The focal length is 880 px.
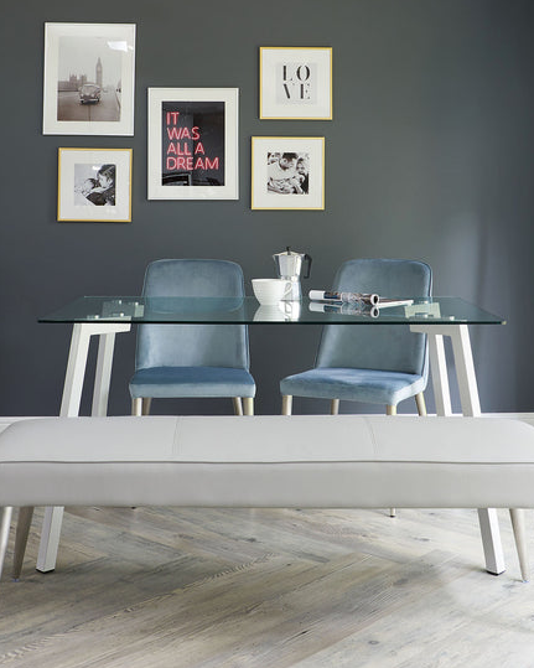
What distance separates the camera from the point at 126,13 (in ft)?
13.3

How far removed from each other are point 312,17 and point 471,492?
2725 mm

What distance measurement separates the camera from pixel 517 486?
2107 millimetres

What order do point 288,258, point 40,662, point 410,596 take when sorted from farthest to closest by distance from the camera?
point 288,258, point 410,596, point 40,662

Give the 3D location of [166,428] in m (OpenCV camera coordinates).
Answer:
(-0.26, 0.25, 2.30)

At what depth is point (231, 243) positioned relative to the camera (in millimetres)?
4164

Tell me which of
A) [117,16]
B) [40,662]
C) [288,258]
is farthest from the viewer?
[117,16]

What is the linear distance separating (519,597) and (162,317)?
1263 mm

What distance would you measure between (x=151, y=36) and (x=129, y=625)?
110 inches

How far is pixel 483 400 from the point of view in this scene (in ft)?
14.1

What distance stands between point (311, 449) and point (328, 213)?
2177 millimetres

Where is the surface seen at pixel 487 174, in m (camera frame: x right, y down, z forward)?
(1.05, -0.76, 4.20)

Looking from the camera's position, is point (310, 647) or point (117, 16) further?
point (117, 16)

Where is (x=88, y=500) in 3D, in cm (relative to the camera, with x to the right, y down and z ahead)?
(-43, 40, 212)

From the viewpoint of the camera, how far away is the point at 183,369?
137 inches

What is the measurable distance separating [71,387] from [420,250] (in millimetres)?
2126

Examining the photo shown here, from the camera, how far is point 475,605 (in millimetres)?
2372

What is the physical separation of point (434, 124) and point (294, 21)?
0.81m

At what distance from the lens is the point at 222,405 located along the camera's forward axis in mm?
4242

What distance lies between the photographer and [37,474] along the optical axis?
6.88 ft

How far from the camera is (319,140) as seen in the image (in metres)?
4.12

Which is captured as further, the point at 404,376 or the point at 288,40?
the point at 288,40
